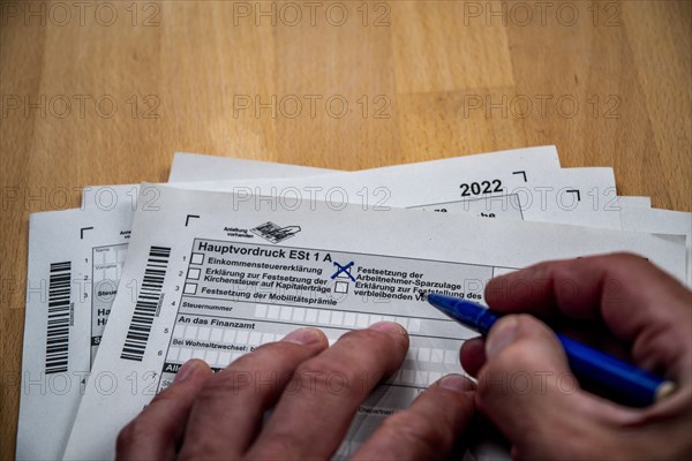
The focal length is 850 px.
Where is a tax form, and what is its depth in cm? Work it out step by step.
Location: (305, 282)
Opposite edges: (106, 329), (678, 241)
Size in pixels = sqrt((678 - 106)^2 + (329 - 241)^2) = 579 px
True size: about 22.6 cm
Depth = focal length * true size / size in pixels = 850 * 22.6 / 579 = 33.2 cm
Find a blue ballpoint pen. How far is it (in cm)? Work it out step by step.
Location: (576, 353)
Opposite edges: (428, 295), (668, 394)
Size in pixels = sqrt((668 - 428)^2 + (394 - 295)^2) = 260 px
True size: about 8.1 cm
Depth = focal length * true size / size in pixels = 850 * 8.1 / 260 = 26.5 cm
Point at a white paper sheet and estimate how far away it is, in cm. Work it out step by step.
Location: (231, 168)
Opposite edges: (171, 167), (335, 171)
Size in pixels = sqrt((335 - 171)^2 + (171 - 167)^2) = 164 px
True size: about 6.8 cm
Depth = focal length * true size / size in pixels = 850 * 6.8 / 164 = 35.2 cm
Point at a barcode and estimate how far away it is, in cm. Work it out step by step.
Location: (147, 304)
Opposite edges: (132, 360), (163, 247)
Size in pixels = sqrt((163 - 132)^2 + (360 - 247)^2) = 117 px
True size: about 4.6 cm
Depth = focal length * true size / size in pixels = 850 * 4.6 / 117 = 33.4 cm
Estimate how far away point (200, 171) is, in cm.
35.6
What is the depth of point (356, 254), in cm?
33.7
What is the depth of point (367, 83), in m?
0.369
